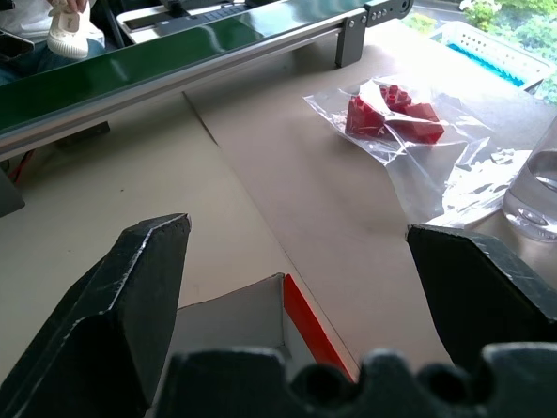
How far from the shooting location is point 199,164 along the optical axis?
0.370m

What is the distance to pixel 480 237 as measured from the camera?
75mm

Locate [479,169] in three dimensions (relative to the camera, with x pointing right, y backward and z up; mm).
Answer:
(186, -344, 37)

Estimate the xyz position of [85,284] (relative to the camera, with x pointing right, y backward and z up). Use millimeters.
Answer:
(-33, -62, -13)

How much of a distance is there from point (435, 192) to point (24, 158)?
1.287 ft

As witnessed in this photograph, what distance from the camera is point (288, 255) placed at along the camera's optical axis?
0.286 m

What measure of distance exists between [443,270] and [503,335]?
0.068 ft

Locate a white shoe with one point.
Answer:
[67, 35]

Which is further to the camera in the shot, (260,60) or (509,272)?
(260,60)

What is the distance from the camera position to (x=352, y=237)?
0.971 feet

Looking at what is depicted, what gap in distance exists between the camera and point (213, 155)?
1.249 ft

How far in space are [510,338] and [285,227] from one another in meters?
0.247

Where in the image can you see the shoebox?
[297,315]

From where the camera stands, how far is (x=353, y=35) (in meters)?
0.495

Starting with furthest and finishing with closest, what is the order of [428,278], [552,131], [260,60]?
[260,60]
[552,131]
[428,278]

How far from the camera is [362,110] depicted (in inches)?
14.55

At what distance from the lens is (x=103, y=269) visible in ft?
0.212

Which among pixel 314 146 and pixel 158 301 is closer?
pixel 158 301

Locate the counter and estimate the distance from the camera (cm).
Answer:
(286, 184), 34.5 cm

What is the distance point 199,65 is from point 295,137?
4.94 inches
